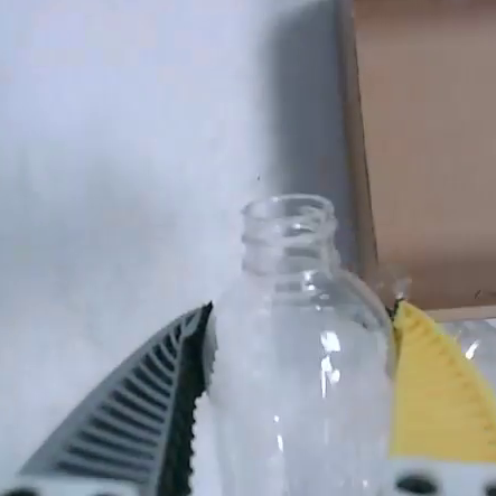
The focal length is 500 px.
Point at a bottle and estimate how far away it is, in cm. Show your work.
Pixel: (300, 333)
Opposite edges: (209, 345), (387, 345)
Size in the image = 387 - 209 = 178 px
Physical size ≈ 3.8 cm
Distance = focal length × physical size / size in the image = 500 × 3.8 / 178 = 10.7 cm
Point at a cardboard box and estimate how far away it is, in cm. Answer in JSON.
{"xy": [484, 81], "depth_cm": 22.0}
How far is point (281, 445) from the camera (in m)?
0.108
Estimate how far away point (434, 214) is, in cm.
21.9
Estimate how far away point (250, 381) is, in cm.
10.6
